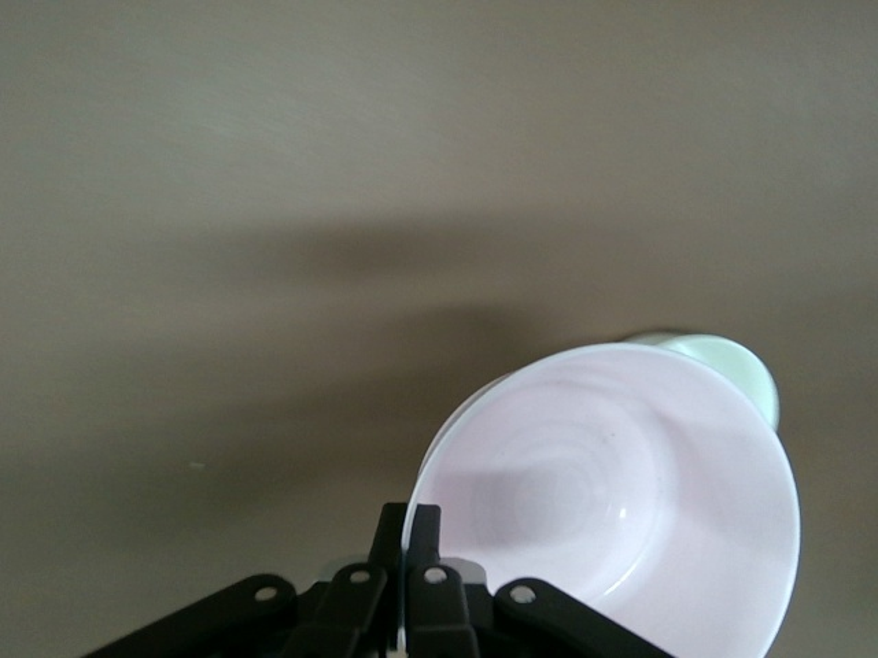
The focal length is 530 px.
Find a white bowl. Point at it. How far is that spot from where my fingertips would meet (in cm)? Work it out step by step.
Where the fingertips would meet: at (409, 535), depth ≈ 16.4 cm
White bowl: at (613, 473), depth ≈ 19.1 cm
Ahead = object depth - fingertip depth = 19.1 - 16.4 = 2.7 cm
Right of the fingertips ≈ 7.2 cm
Down from the fingertips ≈ -1.2 cm
Distance = sqrt(ahead^2 + right^2 + down^2) = sqrt(2.7^2 + 7.2^2 + (-1.2)^2) = 7.8 cm
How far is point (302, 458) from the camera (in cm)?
31.8
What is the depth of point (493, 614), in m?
0.11
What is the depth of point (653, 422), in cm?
18.0
